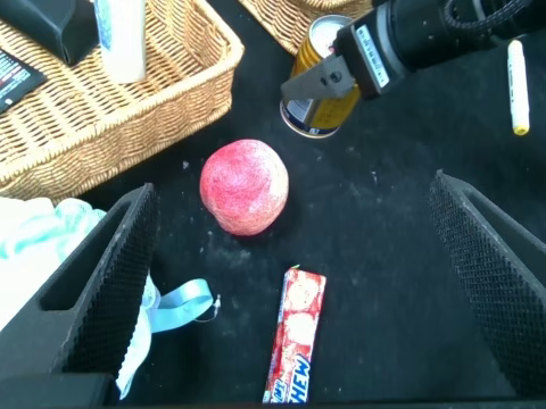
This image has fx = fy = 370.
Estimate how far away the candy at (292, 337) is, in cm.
25.6
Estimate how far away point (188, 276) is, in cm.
28.1
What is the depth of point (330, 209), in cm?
33.0
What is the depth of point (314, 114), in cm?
32.9
